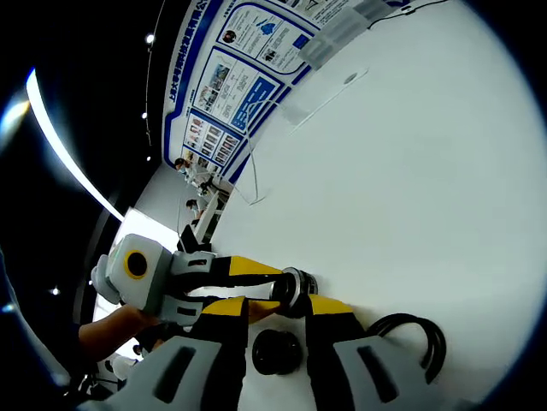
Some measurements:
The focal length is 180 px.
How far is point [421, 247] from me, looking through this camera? It's roughly 7.6 cm from the lens.
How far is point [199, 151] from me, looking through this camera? It's roughly 314.2 cm from the lens.
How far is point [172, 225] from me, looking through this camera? It's roughly 375.1 cm from the lens.
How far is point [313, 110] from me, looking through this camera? It's roughly 37.8 cm from the lens.
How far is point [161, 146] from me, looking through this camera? It's roughly 325.3 cm from the lens.
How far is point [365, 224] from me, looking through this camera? It's roughly 12.2 cm from the lens.
